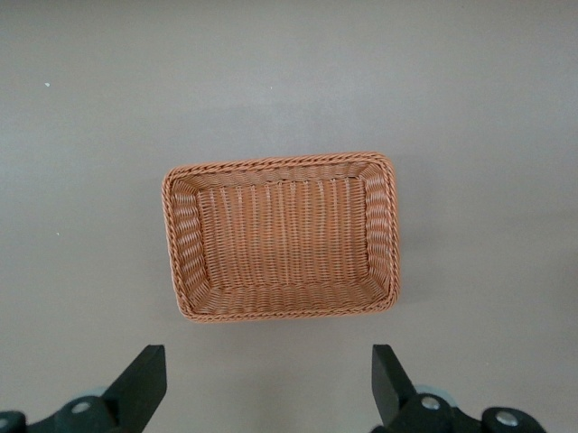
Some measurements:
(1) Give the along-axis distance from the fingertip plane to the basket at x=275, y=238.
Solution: 41.8 centimeters.
